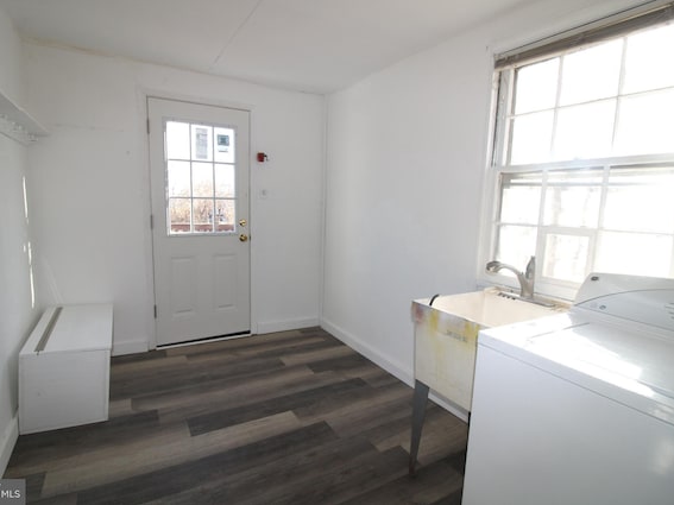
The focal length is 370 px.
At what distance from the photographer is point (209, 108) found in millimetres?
3183

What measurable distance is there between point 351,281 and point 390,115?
1494 millimetres

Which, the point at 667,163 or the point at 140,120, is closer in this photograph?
the point at 667,163

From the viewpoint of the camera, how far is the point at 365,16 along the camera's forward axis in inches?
81.8

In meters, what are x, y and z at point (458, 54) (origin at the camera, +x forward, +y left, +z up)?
(2.30, -0.75, 1.23)

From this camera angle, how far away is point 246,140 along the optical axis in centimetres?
337

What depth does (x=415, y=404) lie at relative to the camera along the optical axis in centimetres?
181

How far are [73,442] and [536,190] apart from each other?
9.46ft

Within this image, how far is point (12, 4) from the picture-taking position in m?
2.03

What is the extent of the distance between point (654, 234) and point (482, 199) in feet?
2.68

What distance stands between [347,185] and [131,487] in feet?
8.86

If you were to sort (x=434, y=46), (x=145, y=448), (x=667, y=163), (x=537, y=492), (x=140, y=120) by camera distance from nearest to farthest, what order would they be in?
1. (x=537, y=492)
2. (x=667, y=163)
3. (x=145, y=448)
4. (x=434, y=46)
5. (x=140, y=120)

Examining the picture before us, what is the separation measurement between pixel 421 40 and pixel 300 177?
5.56ft

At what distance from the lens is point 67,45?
2.60m

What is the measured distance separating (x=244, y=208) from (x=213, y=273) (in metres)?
0.68

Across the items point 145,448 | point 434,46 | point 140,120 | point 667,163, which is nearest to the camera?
point 667,163

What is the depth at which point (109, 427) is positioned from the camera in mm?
2102

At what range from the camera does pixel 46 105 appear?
260cm

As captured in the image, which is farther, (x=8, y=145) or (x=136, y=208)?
(x=136, y=208)

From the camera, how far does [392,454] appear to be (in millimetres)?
1984

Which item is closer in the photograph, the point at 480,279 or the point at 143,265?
the point at 480,279

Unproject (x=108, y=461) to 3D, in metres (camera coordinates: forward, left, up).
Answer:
(1.82, 1.17, -1.07)

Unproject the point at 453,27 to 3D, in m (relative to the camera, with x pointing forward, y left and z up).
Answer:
(2.21, -0.69, 1.34)
